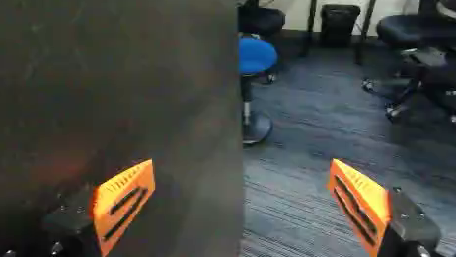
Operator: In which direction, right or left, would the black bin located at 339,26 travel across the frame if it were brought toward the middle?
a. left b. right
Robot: a
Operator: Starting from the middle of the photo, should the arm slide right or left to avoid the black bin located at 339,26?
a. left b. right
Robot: a
